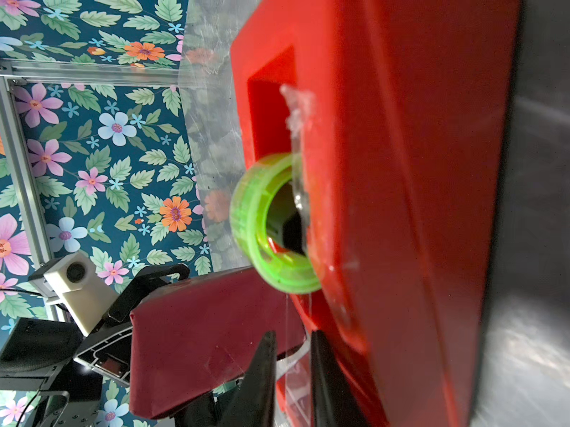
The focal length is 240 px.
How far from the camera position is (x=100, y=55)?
585 millimetres

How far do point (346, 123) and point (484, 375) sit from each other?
0.112 m

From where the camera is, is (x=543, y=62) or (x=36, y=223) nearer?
(x=543, y=62)

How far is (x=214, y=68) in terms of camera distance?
332mm

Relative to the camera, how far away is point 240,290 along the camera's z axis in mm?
216

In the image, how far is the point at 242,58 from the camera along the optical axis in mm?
75

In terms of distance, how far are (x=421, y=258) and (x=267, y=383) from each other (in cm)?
5.4

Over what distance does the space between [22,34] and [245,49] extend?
714 millimetres

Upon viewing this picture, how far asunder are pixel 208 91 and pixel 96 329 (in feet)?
1.116

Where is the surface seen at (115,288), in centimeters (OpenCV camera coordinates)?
(-49.0, 20.3, 71.6)

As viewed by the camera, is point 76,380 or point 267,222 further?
point 76,380

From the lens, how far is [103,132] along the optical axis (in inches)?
26.45

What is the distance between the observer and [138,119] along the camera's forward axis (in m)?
0.704

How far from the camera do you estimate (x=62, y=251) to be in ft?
2.155

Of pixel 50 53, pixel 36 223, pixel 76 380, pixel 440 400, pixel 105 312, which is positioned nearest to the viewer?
pixel 440 400

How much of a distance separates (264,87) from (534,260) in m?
0.099

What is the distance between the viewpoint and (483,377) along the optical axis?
0.304ft

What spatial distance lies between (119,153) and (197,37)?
0.464 metres

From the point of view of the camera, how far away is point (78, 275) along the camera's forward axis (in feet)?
0.901

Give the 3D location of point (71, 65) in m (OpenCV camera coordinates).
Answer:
(-0.534, -0.348, 0.605)

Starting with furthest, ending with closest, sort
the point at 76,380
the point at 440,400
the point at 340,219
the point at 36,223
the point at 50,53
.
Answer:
the point at 36,223 > the point at 50,53 > the point at 76,380 > the point at 440,400 > the point at 340,219

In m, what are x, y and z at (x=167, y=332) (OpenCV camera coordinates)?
(-0.088, 0.084, 0.187)
